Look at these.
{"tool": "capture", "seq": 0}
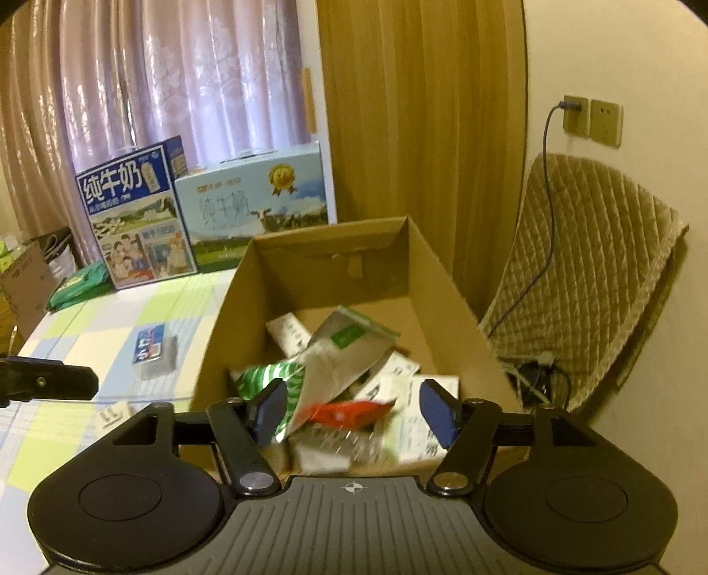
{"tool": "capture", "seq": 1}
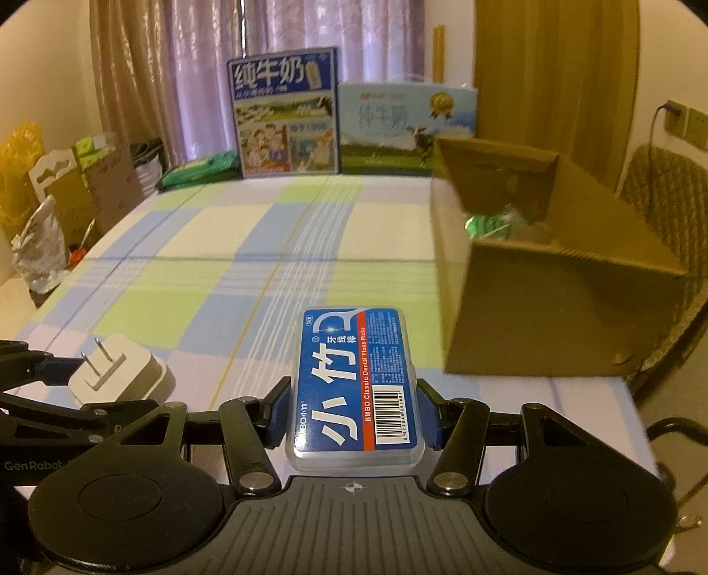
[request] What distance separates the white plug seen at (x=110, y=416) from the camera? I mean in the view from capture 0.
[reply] 307 millimetres
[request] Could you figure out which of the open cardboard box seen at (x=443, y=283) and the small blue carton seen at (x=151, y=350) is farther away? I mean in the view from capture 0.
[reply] the small blue carton
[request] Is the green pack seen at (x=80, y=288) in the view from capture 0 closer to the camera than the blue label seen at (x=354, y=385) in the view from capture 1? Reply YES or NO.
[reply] NO
